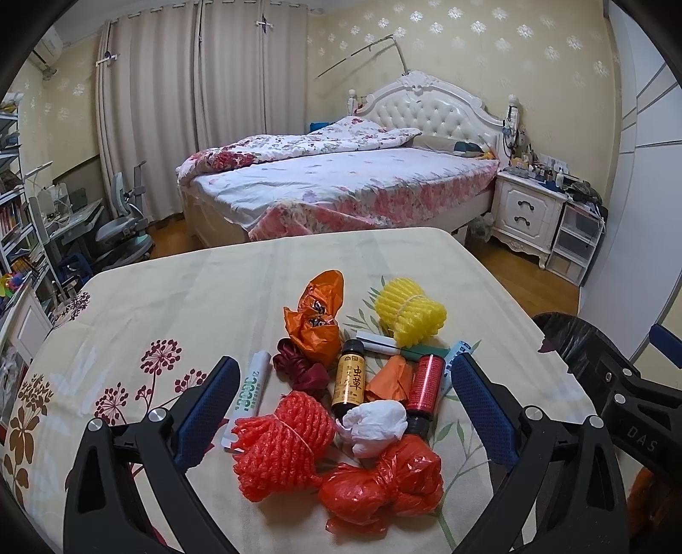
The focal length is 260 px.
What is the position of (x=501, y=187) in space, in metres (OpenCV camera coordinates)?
(1.089, -0.686, 1.496)

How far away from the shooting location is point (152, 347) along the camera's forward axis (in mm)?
241

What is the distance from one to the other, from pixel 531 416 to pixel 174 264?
0.499m

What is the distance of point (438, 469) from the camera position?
118mm

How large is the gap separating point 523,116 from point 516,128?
164 millimetres

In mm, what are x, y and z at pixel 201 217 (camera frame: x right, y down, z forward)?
(-972, -469, 1543)

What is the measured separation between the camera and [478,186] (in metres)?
1.354

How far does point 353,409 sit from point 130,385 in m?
0.238

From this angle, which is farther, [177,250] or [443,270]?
[177,250]

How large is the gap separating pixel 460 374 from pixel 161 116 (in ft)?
9.920

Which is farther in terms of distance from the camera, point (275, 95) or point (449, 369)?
point (275, 95)

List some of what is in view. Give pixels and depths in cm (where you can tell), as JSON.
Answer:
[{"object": "floral-cloth worktop", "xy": [179, 307], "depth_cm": 30.0}, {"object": "red foam net roll", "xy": [279, 443]}]

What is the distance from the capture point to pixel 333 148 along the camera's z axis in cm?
144.6

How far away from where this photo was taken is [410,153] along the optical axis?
1.507 meters

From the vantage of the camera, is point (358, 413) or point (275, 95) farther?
point (275, 95)

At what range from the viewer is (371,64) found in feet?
6.956

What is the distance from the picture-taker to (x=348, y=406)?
17.7cm

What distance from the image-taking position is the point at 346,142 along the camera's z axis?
156.7 cm
